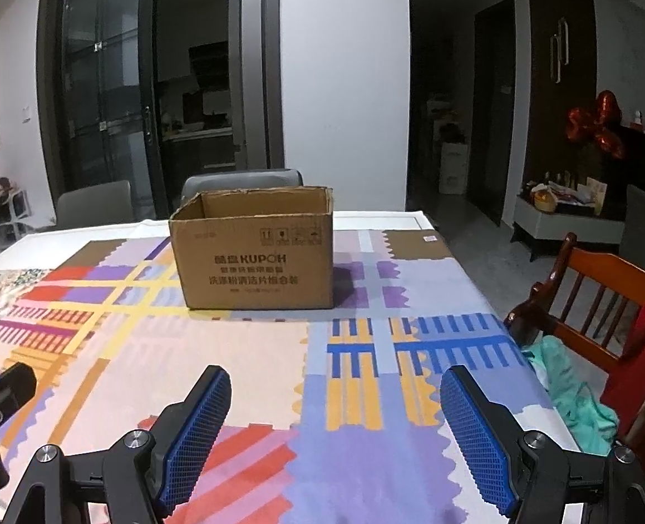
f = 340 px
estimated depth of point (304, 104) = 147.3 cm
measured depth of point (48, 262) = 73.0 cm
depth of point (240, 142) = 178.6 cm
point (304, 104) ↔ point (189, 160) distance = 249.3 cm
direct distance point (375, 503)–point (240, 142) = 184.1 cm
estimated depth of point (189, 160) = 350.3 cm
